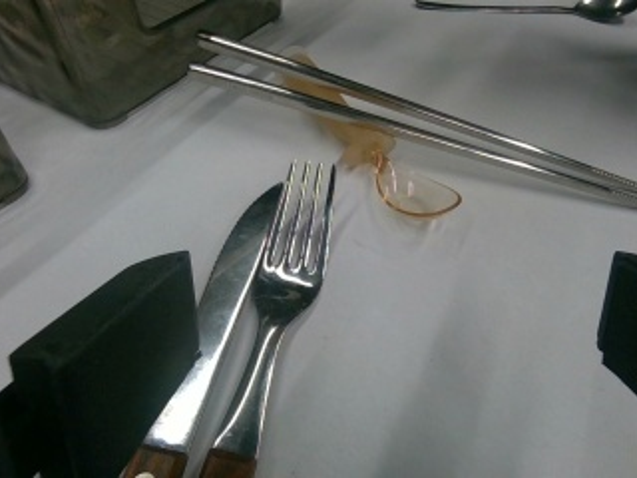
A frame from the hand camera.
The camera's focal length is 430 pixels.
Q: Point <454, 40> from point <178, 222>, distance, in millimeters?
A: 221 millimeters
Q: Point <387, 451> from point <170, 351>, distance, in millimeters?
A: 76 millimeters
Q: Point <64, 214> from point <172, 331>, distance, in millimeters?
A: 122 millimeters
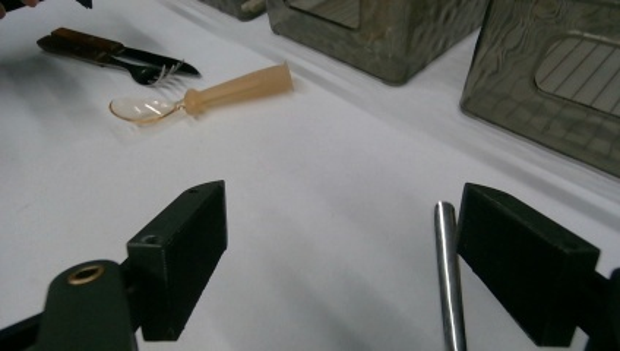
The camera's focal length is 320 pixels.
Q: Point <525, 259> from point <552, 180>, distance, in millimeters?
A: 118 millimeters
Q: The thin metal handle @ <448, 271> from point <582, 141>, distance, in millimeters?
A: 98 millimeters
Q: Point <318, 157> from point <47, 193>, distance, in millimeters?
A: 172 millimeters
